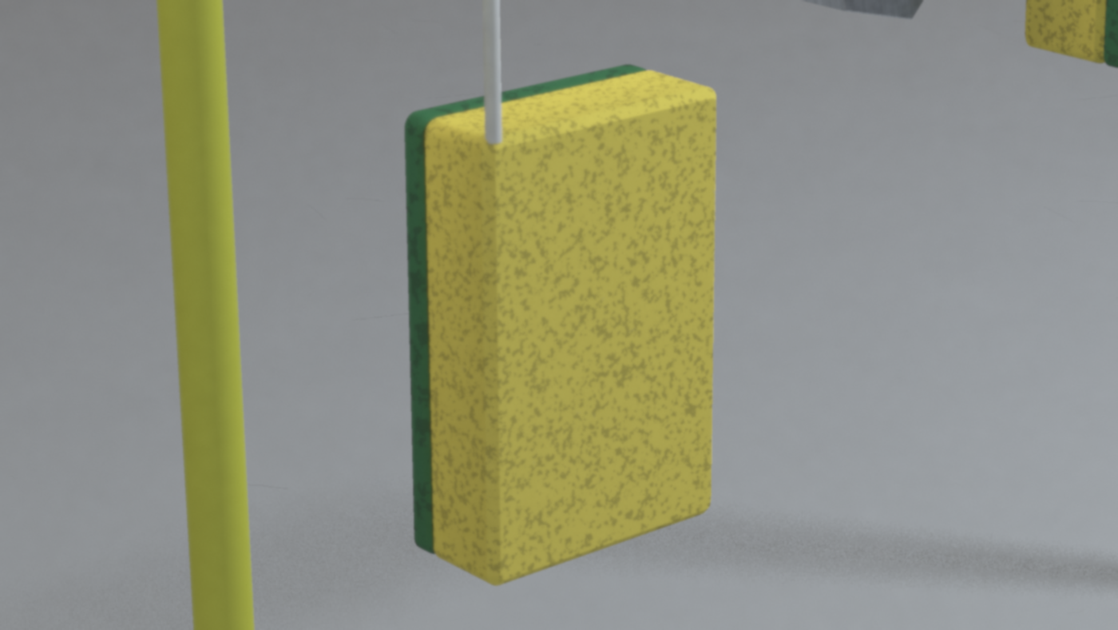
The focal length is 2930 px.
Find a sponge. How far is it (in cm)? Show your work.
Location: (560, 318)
Opposite edges: (559, 79), (570, 559)
Size in the image = √((570 − 559)² + (559 − 79)²) = 480 px
Actual size ≈ 10.2 cm
Distance from the camera = focal length × actual size / size in the image = 2930 × 10.2 / 480 = 62.3 cm
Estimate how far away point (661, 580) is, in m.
0.979
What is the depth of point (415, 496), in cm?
62.5
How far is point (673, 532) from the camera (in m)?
1.016
